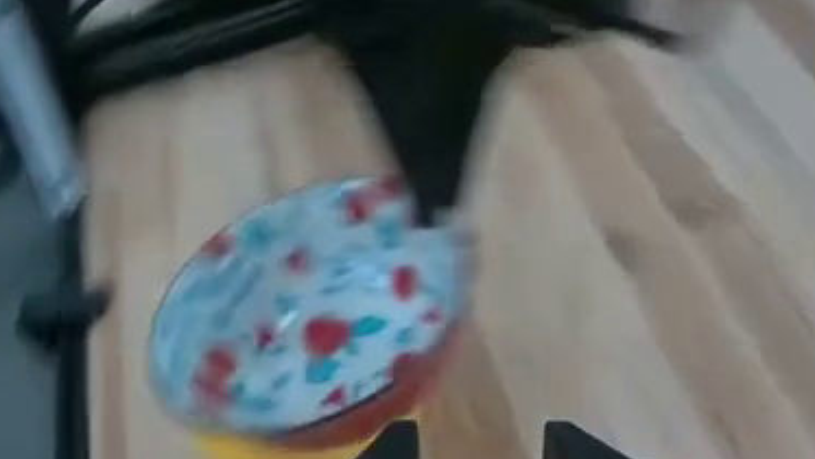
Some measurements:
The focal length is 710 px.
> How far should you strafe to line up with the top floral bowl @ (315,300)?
Left 0.051 m.
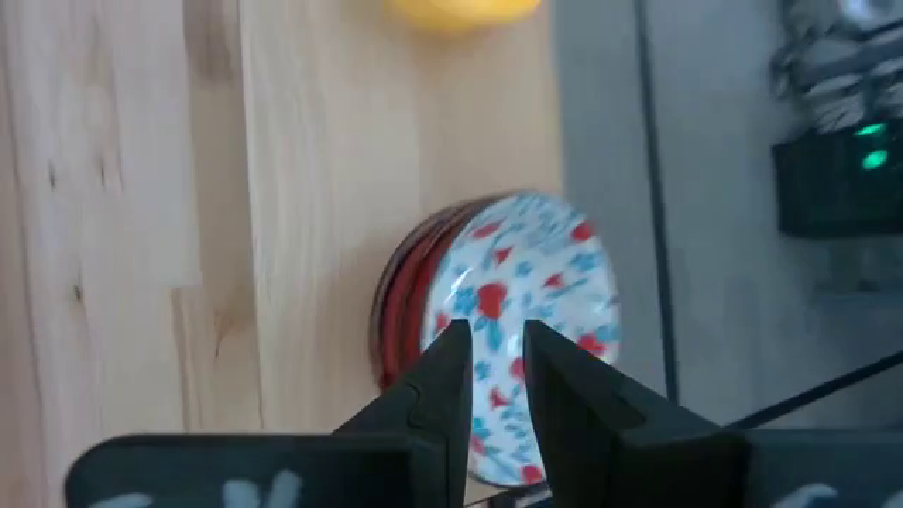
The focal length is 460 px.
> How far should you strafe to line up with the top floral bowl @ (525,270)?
Right 0.023 m.
